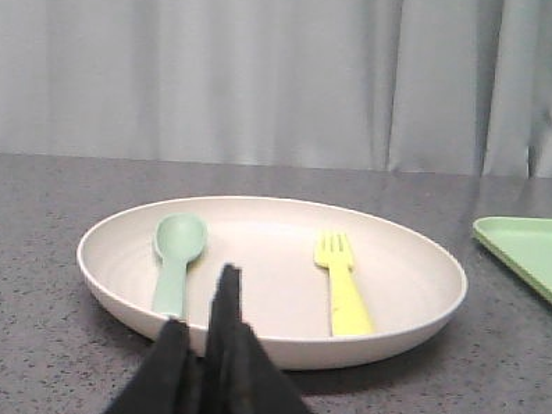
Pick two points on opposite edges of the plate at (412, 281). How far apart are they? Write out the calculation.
Real span ≈ 20.8 cm
Opposite edges: (79, 245), (453, 313)
Span in the image = √((453 - 79)² + (313 - 245)²) = 380 px
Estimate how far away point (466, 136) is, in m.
0.77
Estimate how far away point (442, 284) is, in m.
0.40
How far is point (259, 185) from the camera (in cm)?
67.8
